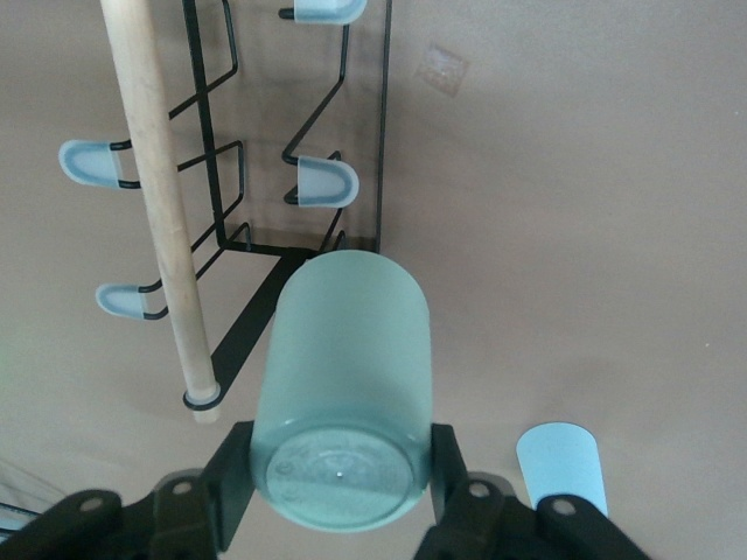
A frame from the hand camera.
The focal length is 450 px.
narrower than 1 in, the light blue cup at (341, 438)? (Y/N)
N
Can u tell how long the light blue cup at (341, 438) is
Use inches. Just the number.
4.1
